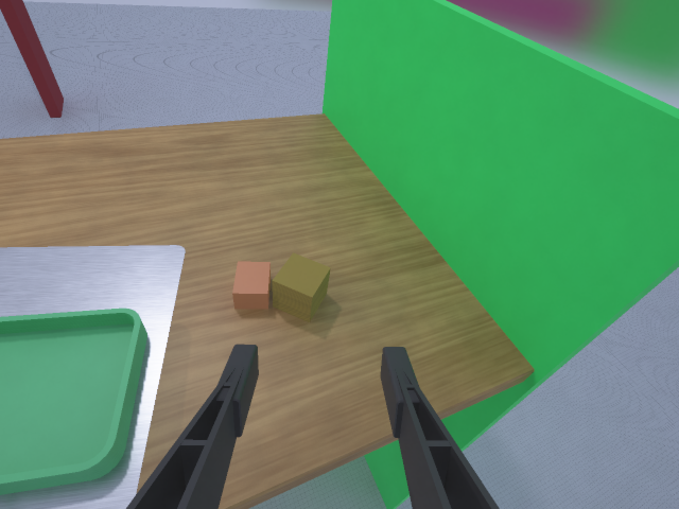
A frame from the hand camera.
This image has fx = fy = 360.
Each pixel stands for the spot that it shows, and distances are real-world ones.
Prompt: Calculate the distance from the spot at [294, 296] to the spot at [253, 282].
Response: Approximately 2.0 inches.

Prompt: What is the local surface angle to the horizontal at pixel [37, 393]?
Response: Approximately 0°.

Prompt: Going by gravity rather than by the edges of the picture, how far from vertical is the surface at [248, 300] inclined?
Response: Approximately 0°.

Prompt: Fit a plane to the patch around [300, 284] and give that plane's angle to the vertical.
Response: Approximately 89°.

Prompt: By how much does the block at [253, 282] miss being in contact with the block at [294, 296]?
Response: Approximately 0.2 inches.

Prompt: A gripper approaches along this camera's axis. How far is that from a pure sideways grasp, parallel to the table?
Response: Approximately 45°.

